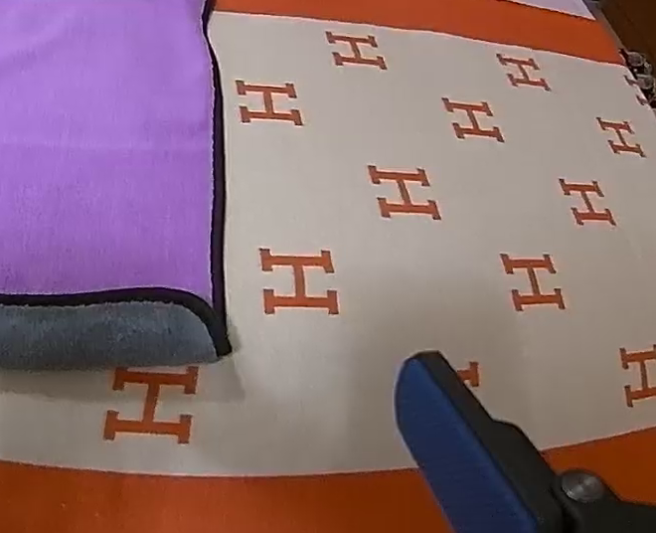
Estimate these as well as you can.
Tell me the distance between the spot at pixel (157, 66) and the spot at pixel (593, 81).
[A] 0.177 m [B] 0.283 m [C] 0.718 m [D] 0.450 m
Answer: D
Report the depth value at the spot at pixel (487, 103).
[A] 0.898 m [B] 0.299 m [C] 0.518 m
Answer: C
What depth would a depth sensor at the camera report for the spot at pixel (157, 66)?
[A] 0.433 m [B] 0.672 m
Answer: A
